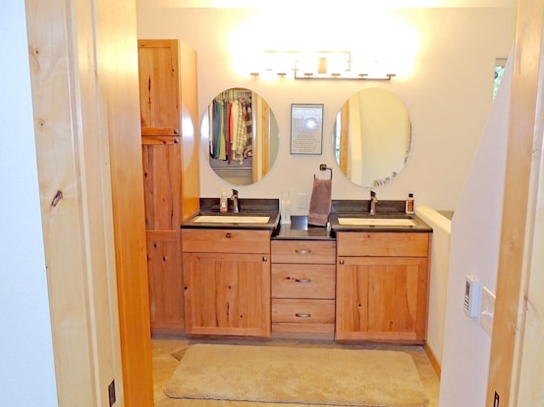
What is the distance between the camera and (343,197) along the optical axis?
3.44m

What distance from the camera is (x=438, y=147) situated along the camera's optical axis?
331 cm

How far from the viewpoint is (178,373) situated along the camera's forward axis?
9.08 feet

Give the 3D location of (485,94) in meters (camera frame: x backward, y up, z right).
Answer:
(-3.22, 0.84, 1.65)

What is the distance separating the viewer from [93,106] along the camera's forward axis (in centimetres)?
87

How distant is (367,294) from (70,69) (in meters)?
2.55

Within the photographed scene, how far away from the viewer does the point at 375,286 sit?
9.63 feet

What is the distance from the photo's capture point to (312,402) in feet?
8.04

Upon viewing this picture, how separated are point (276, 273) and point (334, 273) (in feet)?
1.35

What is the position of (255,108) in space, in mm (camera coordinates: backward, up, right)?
(-3372, 757, -127)

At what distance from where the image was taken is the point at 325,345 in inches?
122

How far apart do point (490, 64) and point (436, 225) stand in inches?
54.5

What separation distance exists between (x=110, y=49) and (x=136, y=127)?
30 cm

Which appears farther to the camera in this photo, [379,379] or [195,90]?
[195,90]

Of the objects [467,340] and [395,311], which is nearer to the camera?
[467,340]

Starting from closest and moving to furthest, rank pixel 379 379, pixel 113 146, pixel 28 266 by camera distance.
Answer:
pixel 28 266 → pixel 113 146 → pixel 379 379

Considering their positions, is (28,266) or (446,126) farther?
(446,126)

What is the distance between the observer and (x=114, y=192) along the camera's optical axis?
114cm

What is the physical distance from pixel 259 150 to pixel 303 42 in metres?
0.90

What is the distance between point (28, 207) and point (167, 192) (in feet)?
7.28

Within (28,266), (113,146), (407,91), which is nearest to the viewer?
(28,266)

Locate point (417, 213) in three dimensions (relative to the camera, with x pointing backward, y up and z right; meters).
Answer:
(-3.27, -0.08, 1.14)

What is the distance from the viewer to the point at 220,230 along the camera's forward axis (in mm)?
2995
